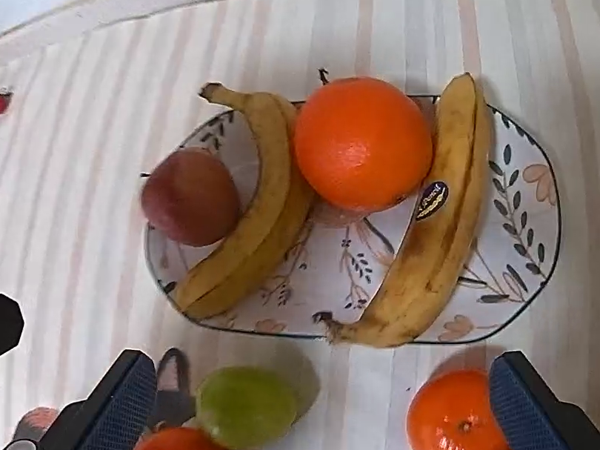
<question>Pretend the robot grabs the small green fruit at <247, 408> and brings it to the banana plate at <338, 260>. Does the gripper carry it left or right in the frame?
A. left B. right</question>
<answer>B</answer>
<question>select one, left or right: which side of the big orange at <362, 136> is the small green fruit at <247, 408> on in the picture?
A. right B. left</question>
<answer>B</answer>
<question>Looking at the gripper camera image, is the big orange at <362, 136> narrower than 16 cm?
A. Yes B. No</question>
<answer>A</answer>
